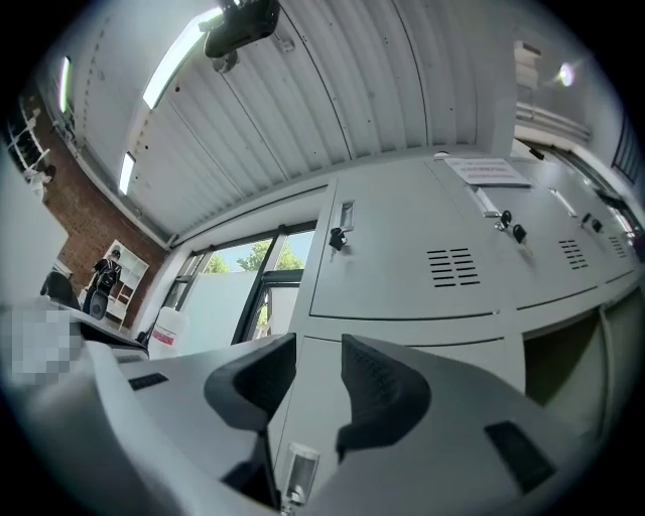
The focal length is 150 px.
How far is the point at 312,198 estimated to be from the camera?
1.375 meters

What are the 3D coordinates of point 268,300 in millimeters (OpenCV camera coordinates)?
(-467, 370, 1341)

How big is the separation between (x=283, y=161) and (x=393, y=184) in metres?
1.447

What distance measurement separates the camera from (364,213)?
0.300 meters

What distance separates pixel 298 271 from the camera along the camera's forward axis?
4.008 ft

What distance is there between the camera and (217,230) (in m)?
2.038

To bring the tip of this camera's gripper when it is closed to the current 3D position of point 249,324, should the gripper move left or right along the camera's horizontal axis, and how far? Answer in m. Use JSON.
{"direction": "left", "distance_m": 0.564}

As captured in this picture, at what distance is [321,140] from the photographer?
3.811 feet

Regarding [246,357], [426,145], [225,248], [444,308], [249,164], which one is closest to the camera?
[246,357]

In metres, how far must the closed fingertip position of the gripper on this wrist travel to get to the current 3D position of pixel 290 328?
0.126

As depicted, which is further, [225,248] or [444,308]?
[225,248]

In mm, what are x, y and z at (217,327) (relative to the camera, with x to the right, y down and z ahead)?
(-1049, 682, 1320)

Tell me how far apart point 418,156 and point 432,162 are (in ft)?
3.182

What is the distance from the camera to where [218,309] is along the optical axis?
145.5 cm

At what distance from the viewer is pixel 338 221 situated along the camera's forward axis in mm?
316

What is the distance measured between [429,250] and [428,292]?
6.9cm

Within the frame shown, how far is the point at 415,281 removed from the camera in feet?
0.602

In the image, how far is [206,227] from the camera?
219.3 cm

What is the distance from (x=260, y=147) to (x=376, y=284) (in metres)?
1.694

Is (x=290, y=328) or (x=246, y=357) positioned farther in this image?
(x=290, y=328)

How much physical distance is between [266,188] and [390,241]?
1.812 meters

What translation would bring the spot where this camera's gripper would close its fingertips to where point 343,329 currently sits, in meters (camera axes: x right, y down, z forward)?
(0.038, 0.037, 0.081)

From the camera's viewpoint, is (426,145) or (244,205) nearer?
(426,145)

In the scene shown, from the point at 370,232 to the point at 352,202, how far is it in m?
0.115

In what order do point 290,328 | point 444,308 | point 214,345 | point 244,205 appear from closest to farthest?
point 444,308
point 290,328
point 214,345
point 244,205

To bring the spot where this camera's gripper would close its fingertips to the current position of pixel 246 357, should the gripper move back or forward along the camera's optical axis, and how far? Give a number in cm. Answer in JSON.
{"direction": "back", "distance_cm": 4.5}

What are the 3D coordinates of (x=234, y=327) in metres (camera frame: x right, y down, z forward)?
(-0.787, 0.615, 1.239)
